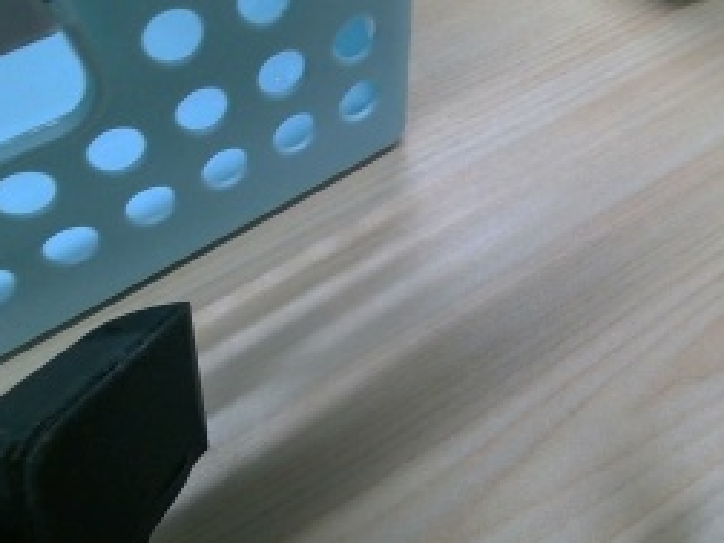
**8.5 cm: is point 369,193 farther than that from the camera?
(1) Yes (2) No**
1

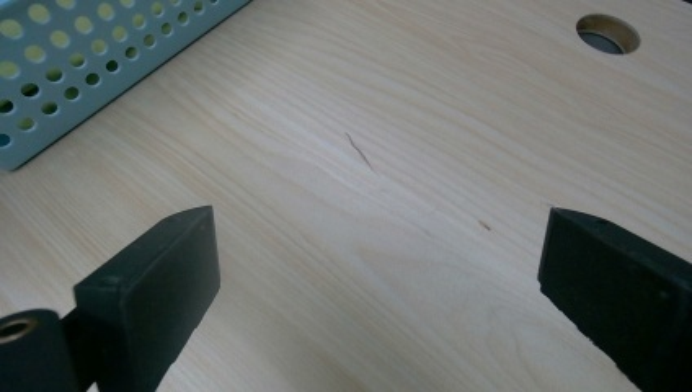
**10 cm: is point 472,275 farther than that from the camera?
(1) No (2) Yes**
2

